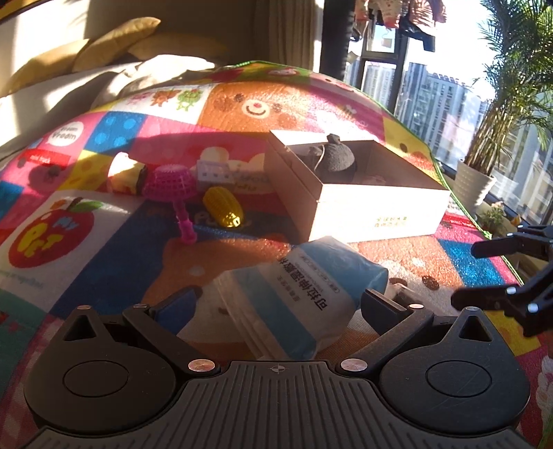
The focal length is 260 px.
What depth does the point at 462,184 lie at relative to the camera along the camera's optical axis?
1443 millimetres

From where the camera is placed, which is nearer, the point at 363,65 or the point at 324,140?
the point at 324,140

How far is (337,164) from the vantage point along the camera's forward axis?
331 millimetres

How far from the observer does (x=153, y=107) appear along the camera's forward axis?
40.4cm

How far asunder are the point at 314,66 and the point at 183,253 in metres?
0.814

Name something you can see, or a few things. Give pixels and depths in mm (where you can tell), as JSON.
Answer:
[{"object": "white cardboard box", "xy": [380, 204], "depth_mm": 268}, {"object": "black plush", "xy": [335, 159], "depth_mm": 334}, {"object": "yellow corn toy", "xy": [223, 207], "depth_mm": 270}, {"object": "yellow-brown toy", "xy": [126, 173], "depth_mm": 279}, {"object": "blue-and-white packet", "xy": [294, 294]}, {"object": "pink strainer", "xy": [169, 180], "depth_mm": 303}]

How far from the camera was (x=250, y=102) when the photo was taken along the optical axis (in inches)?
17.69

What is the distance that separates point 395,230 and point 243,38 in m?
1.087

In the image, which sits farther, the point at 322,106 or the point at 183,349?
the point at 322,106

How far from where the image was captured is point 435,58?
173.1 cm

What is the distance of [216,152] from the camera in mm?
420

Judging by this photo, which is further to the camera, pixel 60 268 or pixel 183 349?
pixel 60 268

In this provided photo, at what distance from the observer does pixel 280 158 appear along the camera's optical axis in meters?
0.342

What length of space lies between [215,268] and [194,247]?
0.037 metres

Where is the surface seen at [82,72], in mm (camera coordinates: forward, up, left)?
(676, 634, 795)

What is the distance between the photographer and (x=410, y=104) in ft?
7.733

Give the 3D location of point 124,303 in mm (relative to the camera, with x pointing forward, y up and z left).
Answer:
(169, -58, 119)

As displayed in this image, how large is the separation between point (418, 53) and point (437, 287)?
9.289ft
